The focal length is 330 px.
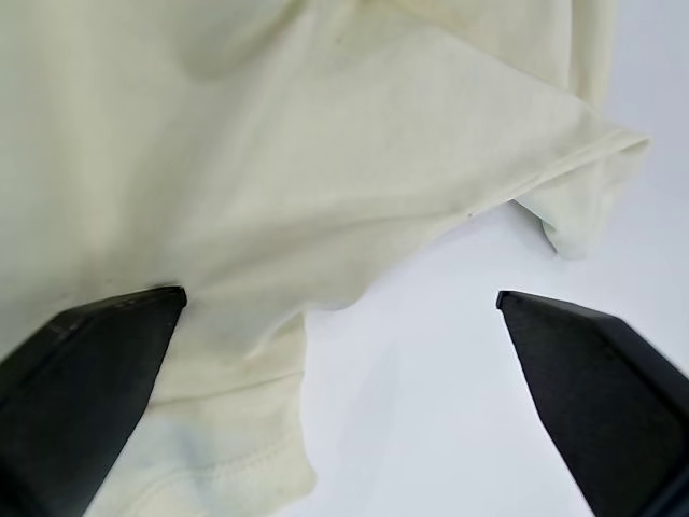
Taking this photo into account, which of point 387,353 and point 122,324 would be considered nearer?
point 122,324

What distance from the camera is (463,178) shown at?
0.130m

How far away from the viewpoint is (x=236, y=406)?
0.098 m

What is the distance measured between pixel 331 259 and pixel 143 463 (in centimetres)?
8.4

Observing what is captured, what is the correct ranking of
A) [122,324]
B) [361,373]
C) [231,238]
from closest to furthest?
[122,324]
[231,238]
[361,373]

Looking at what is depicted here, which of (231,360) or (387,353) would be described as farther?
(387,353)

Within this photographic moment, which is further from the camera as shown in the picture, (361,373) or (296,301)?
(361,373)

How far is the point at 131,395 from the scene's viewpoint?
77 millimetres

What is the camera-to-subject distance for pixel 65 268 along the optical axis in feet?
0.281

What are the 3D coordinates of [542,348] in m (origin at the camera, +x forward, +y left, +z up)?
(0.080, -0.048, -0.018)

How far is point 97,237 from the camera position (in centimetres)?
8.6

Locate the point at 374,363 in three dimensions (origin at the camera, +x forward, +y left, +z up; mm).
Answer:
(140, -13, -38)

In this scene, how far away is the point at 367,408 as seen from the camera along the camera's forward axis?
13.9 cm

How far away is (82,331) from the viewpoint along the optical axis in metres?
0.061

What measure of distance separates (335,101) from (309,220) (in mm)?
39

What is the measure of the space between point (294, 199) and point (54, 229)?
63 millimetres

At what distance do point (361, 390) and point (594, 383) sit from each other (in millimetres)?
90

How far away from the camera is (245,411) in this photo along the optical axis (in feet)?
0.324

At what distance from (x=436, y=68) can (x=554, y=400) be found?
11.1 centimetres

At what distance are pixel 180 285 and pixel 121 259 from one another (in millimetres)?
16

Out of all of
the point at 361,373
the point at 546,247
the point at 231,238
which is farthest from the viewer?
the point at 546,247

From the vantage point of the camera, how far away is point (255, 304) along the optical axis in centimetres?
9.9

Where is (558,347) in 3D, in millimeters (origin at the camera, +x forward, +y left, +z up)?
(73, -48, -16)
